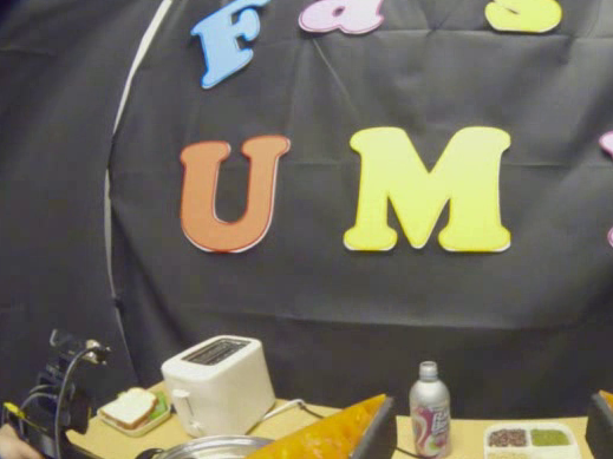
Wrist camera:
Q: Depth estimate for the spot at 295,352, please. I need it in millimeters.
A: About 904 millimeters
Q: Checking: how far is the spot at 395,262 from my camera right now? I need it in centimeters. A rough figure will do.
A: About 82 centimeters
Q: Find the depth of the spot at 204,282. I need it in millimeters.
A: About 979 millimeters
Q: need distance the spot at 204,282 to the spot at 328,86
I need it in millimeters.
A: About 627 millimeters
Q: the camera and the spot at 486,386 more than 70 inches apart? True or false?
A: False
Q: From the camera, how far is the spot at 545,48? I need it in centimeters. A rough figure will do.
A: About 69 centimeters
